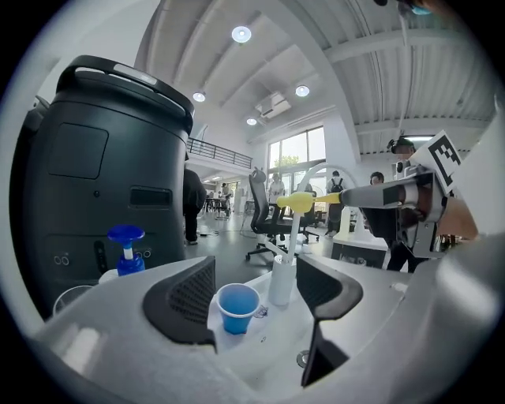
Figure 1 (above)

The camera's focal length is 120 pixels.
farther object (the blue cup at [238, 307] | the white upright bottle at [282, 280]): the white upright bottle
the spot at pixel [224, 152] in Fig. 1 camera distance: 5.7 m
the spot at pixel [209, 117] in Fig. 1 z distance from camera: 4.8 m
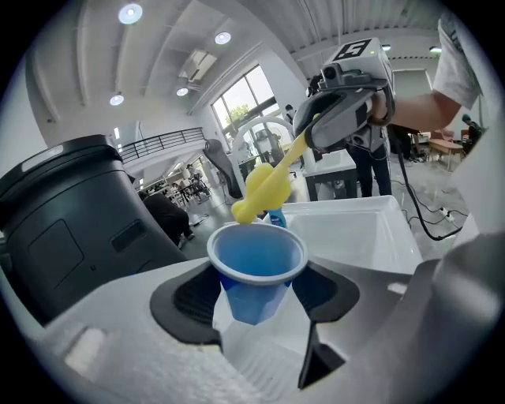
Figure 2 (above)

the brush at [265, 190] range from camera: 0.1 m
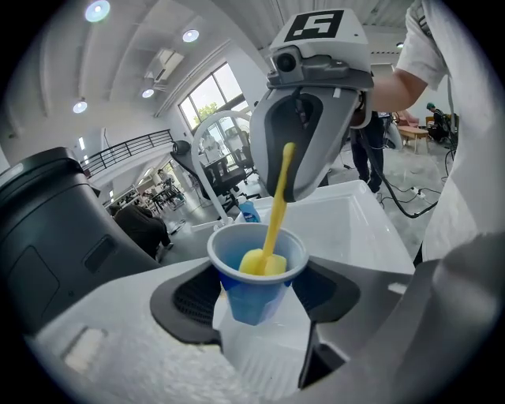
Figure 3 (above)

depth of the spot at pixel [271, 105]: 0.1 m
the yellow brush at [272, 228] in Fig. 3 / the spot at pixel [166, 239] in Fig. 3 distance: 2.0 m
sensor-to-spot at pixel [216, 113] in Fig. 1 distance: 4.9 m
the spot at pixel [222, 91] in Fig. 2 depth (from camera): 4.1 m
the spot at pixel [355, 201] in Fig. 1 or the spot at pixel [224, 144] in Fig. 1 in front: the spot at pixel [355, 201] in Fig. 1
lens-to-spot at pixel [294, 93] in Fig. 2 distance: 3.0 m
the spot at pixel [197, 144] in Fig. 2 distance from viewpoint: 5.3 m
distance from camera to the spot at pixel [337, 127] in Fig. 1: 3.5 m
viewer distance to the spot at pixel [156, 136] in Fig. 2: 3.9 m
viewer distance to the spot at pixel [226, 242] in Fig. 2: 0.1 m
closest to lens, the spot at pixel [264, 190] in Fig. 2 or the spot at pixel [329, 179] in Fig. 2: the spot at pixel [264, 190] in Fig. 2
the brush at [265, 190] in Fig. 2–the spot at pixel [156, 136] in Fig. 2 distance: 6.2 m
